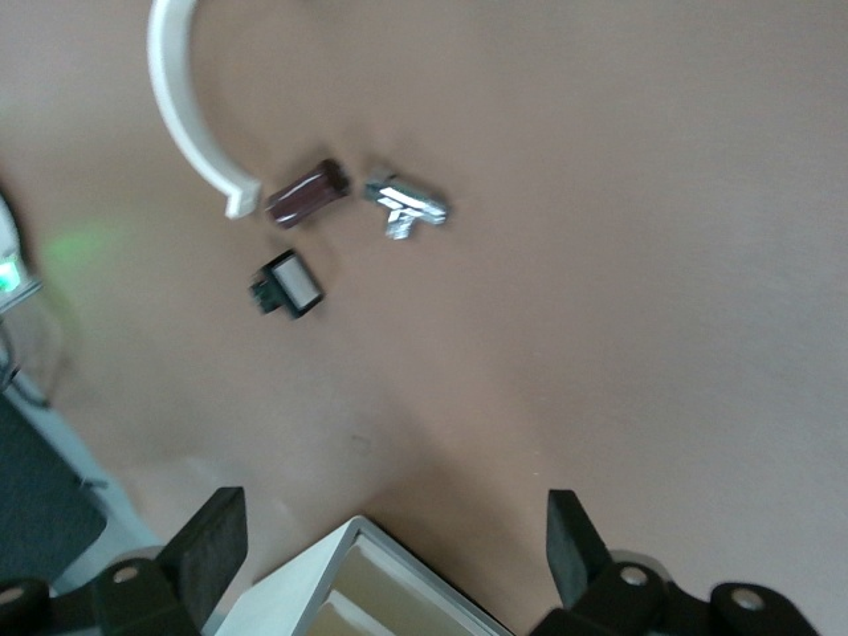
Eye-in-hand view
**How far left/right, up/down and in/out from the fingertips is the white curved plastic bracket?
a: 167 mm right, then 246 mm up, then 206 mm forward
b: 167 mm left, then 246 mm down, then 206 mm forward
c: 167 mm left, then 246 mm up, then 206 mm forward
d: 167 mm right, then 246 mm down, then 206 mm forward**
c

